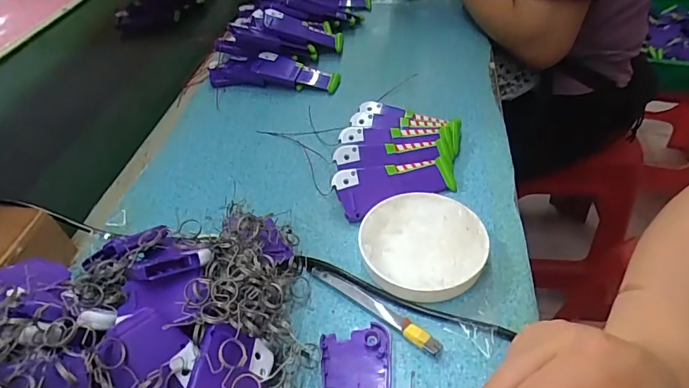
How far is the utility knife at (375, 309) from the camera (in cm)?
35.6
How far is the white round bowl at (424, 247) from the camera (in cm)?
38.2
